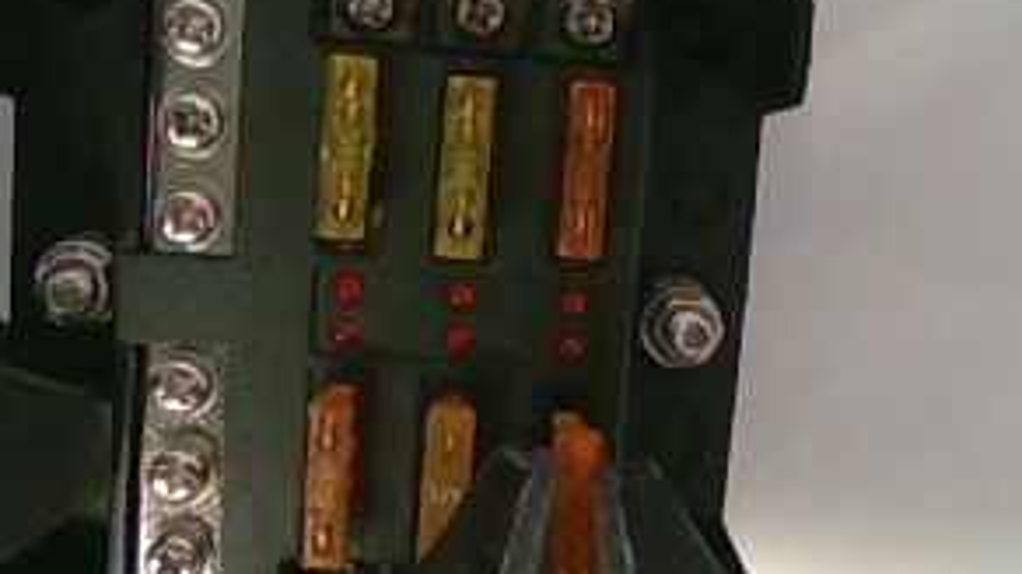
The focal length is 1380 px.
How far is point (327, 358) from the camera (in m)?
0.154
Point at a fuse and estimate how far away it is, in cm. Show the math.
Position in the image: (351, 75)
Endpoints: (341, 238), (351, 53)
Span in pixels = √((351 - 341)² + (238 - 53)²) = 185 px
Actual span ≈ 2.0 cm
Distance = focal length · actual span / span in pixels = 1380 · 2.0 / 185 = 14.9 cm
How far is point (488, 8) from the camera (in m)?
0.148
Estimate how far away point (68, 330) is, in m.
0.154
